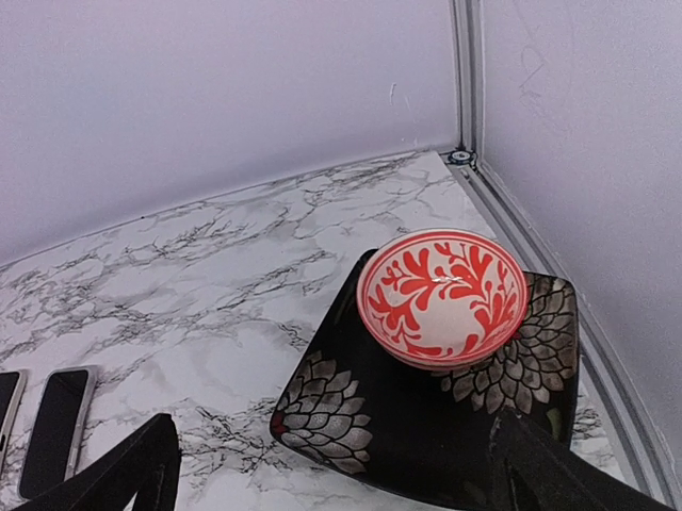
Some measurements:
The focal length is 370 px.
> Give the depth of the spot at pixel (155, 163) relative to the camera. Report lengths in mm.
The spot at pixel (155, 163) sits about 509 millimeters away.
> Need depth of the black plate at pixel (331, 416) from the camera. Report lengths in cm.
Approximately 23 centimeters.
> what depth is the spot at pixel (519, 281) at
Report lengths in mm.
I'd say 225 millimeters.
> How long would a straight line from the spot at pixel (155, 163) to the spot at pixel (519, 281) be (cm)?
About 51 centimeters.
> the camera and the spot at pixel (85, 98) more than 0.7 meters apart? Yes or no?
No.
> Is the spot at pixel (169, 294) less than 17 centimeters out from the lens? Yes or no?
No.
